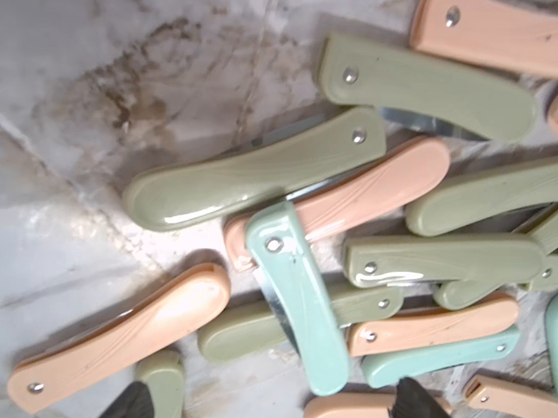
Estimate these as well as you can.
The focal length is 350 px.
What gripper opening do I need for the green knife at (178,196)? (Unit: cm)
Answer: 1.9 cm.
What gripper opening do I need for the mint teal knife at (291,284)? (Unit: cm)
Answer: 2.3 cm.
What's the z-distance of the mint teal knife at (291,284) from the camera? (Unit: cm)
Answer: 13.6 cm.
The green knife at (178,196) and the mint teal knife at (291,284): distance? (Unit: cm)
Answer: 5.4 cm.
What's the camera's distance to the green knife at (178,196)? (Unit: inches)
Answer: 4.8 in.
